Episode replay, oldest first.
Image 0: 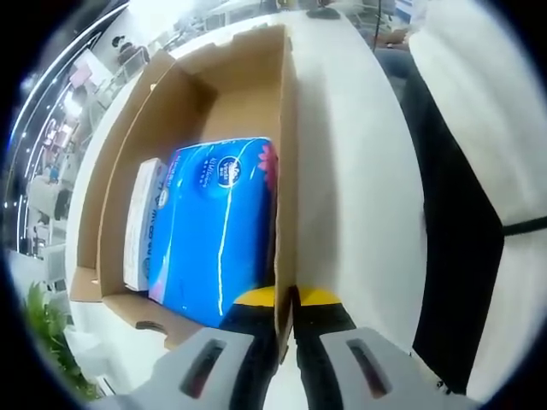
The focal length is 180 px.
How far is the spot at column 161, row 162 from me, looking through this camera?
0.130 m

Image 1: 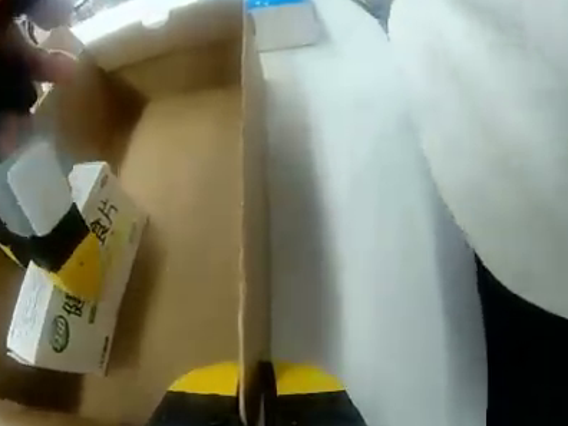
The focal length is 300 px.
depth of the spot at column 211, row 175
0.210 m

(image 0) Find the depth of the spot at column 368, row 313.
0.125 m

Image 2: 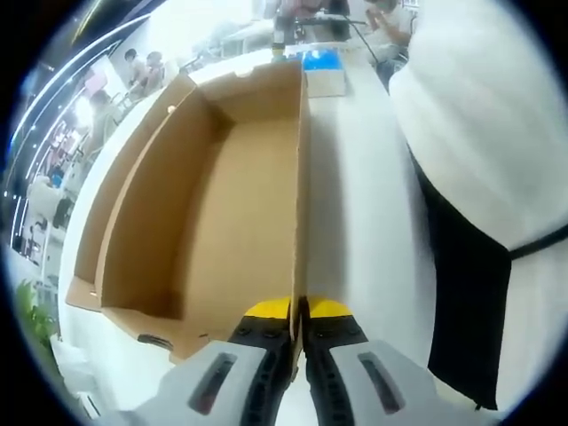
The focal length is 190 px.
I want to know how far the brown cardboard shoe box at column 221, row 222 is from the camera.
0.189 m

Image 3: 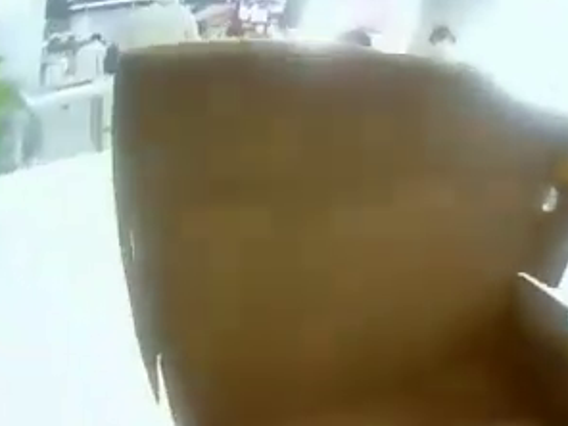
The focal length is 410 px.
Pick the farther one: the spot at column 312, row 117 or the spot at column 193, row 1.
the spot at column 193, row 1

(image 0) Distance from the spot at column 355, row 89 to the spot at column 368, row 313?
0.256 m

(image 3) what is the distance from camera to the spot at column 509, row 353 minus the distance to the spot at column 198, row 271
0.114 m

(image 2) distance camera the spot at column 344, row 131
0.225 m

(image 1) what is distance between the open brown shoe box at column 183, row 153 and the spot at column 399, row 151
0.162 m

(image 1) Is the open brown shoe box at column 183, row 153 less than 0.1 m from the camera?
no

